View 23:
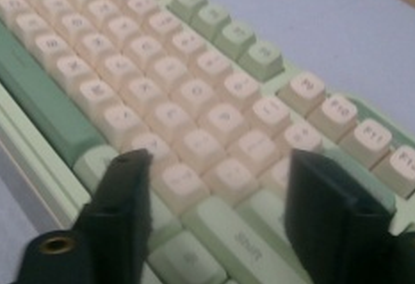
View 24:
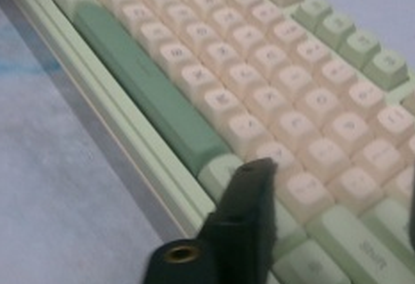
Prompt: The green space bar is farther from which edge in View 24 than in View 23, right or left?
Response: left

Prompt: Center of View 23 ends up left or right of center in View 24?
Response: right

